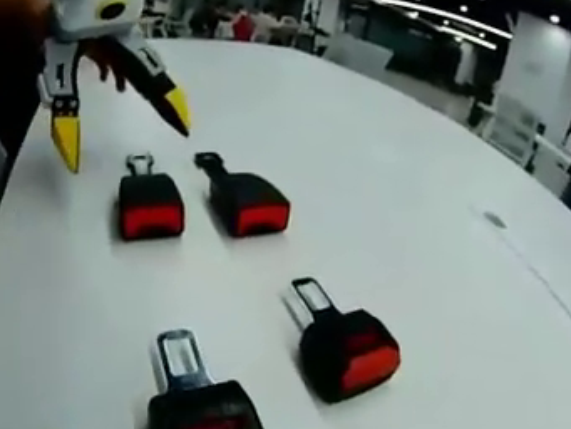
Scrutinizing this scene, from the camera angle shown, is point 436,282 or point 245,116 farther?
point 245,116

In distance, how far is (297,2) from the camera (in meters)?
5.348

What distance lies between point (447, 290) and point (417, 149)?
408mm

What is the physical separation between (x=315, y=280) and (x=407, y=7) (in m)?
6.587

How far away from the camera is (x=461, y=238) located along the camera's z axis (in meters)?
0.397

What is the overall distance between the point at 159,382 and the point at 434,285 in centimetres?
25.0

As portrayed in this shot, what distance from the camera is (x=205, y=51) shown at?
1157mm

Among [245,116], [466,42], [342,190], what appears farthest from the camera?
[466,42]

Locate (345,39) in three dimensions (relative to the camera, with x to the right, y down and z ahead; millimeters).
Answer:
(334, -876, 1617)

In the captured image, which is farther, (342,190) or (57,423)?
(342,190)

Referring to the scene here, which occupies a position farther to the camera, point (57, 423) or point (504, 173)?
point (504, 173)

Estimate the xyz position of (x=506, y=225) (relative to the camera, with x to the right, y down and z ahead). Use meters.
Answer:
(0.352, 0.000, 0.485)

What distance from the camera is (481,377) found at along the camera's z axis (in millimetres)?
227

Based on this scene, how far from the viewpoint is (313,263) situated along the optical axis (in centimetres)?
28.7

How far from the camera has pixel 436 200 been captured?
46.7cm

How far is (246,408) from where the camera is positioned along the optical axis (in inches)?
5.68

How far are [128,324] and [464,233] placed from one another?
392mm

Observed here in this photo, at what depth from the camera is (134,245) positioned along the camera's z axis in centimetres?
25.7

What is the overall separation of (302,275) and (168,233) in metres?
0.109

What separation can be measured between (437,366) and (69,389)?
245 millimetres

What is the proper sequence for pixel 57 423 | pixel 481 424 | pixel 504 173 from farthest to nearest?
pixel 504 173, pixel 481 424, pixel 57 423

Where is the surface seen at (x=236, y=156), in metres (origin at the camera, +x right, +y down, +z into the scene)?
(-0.057, -0.071, 0.426)

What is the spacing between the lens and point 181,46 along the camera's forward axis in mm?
1227
